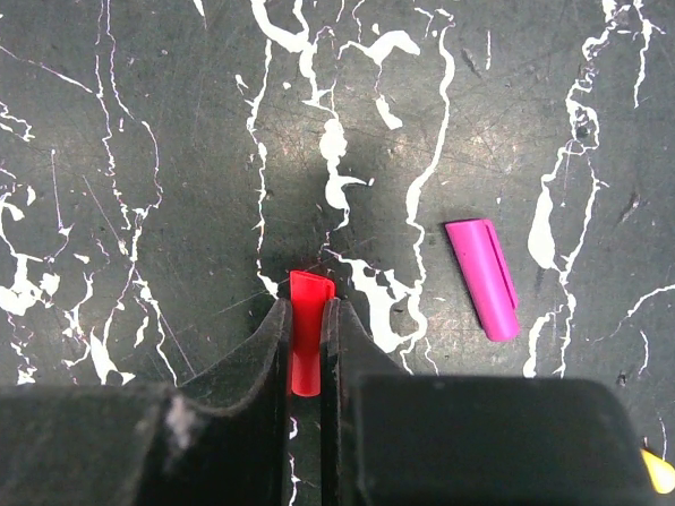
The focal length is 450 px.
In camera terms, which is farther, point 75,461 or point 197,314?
point 197,314

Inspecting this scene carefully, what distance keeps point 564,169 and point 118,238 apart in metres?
0.15

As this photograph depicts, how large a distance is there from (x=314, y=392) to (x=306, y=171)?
2.93 inches

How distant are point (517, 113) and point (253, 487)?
0.13 meters

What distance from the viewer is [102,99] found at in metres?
0.14

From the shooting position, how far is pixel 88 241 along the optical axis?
0.497 feet

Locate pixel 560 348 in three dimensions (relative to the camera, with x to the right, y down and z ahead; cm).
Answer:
(7.7, 3.3, 15.3)

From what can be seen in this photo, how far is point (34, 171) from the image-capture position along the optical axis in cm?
14.8

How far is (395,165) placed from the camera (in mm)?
144

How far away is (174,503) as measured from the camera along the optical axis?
36mm

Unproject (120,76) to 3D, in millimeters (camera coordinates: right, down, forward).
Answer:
(-70, -57, 142)

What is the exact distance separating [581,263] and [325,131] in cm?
9.5

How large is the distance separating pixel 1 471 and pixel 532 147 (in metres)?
0.15

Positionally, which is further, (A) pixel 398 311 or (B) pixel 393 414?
(A) pixel 398 311

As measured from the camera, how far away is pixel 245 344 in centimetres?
9.9

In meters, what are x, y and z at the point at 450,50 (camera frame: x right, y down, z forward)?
(0.035, -0.063, 0.138)

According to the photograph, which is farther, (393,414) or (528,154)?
(528,154)

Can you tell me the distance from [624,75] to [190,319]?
16.2 centimetres

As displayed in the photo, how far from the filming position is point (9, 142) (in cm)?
14.7

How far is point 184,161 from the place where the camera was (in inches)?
5.75

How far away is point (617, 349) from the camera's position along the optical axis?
0.15 m
